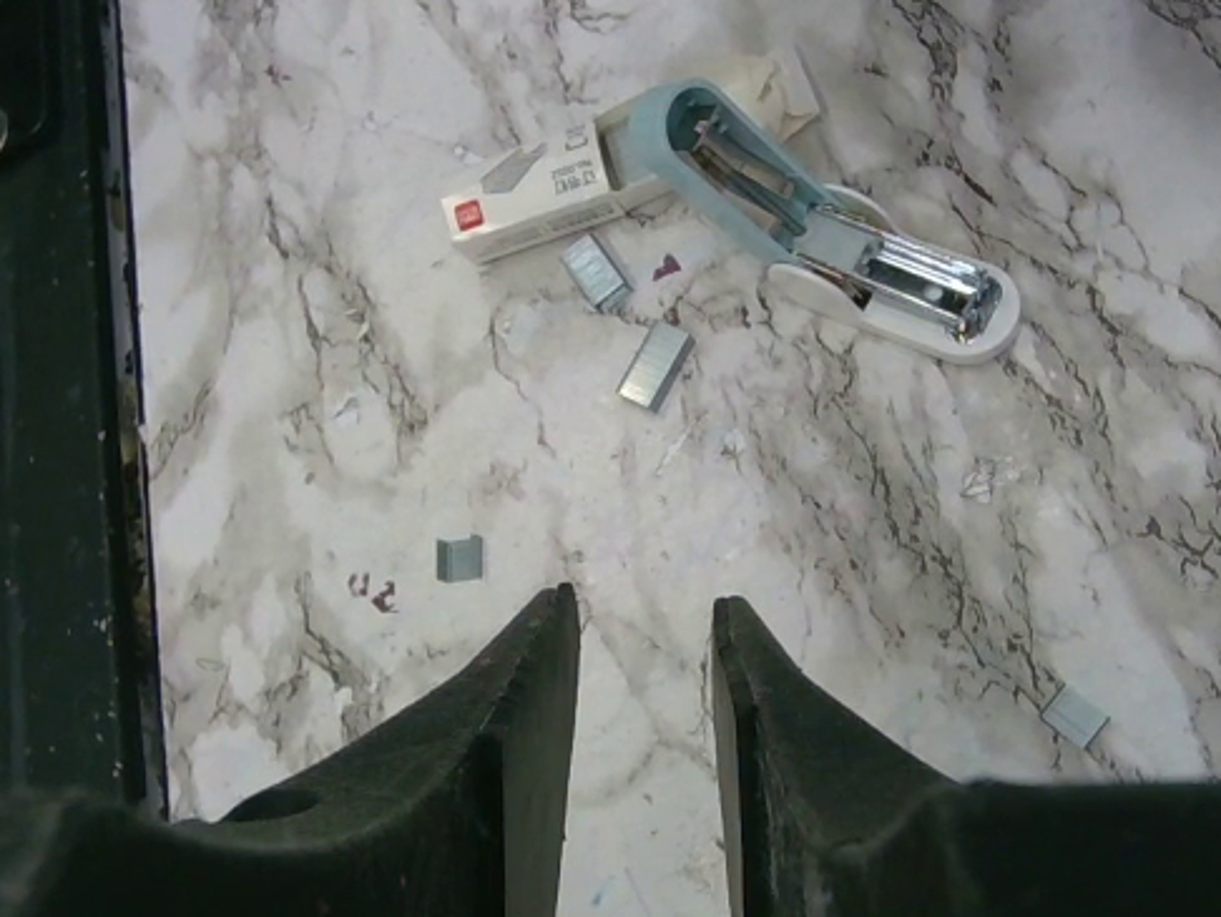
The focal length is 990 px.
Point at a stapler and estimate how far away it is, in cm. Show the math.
Location: (835, 257)
Edge pixels: (628, 120), (997, 354)
Size in pixels = √((997 − 628)² + (354 − 120)²) = 437 px
Actual size ≈ 11.1 cm
Depth = focal length × actual size / size in pixels = 990 × 11.1 / 437 = 25.1 cm
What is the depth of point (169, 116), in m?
0.403
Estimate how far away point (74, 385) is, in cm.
38.3
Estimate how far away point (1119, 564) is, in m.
0.241
